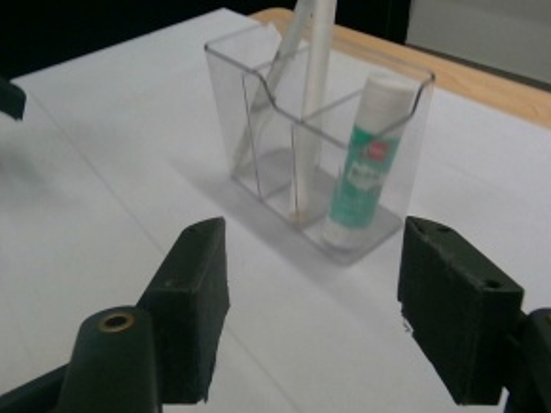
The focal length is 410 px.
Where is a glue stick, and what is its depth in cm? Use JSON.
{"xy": [389, 93], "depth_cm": 20.5}
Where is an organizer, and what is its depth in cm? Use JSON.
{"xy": [266, 127], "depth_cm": 23.4}
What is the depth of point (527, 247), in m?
0.248
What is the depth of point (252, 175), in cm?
28.4
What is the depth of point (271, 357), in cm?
21.1
